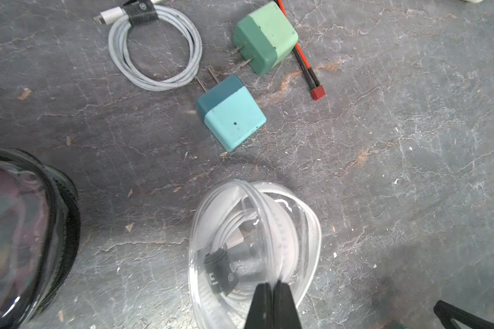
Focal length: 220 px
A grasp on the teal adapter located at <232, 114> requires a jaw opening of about 4.2 cm.
